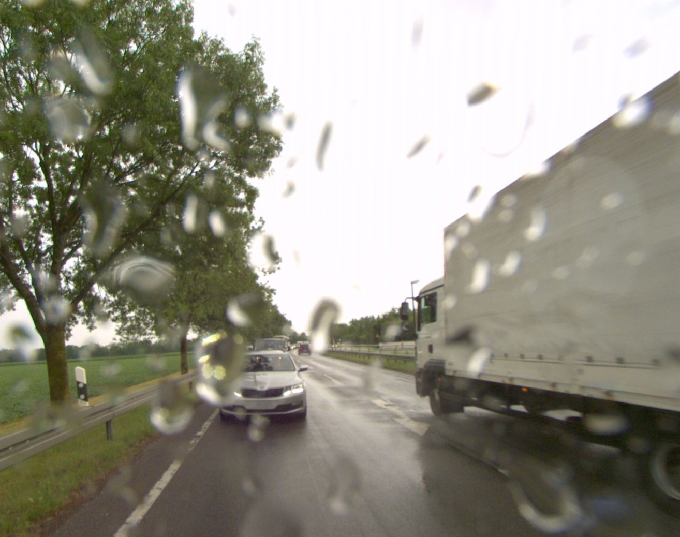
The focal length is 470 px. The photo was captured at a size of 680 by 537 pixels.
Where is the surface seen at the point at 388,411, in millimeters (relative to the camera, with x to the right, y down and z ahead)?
(1082, 3309, 10868)

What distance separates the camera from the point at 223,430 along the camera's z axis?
8509 millimetres

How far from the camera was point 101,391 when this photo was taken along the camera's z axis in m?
28.8

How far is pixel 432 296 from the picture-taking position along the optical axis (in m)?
8.88

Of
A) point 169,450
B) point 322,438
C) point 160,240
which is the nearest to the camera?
point 169,450

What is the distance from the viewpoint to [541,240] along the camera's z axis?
5702 millimetres

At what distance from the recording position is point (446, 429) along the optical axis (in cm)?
846

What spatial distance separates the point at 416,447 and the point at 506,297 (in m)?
2.65

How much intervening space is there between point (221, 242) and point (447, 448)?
9405 millimetres

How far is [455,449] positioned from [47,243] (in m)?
15.3

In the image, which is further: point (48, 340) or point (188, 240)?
point (188, 240)

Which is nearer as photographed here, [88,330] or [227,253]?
[227,253]

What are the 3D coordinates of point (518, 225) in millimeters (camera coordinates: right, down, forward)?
(2047, -452, 6168)

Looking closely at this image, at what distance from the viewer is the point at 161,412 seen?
10.3 m

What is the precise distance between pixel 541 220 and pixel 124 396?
81.2 ft

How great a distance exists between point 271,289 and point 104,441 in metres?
30.4

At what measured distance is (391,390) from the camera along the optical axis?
51.1 ft

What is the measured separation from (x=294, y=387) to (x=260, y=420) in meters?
0.97

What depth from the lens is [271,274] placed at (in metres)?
35.3

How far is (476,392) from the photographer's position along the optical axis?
7.00 metres

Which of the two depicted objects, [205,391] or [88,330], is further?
[88,330]

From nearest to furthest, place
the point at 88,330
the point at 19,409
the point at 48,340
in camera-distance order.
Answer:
the point at 48,340
the point at 88,330
the point at 19,409

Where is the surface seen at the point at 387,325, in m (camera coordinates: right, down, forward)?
(7.02, 9.19, 76.00)
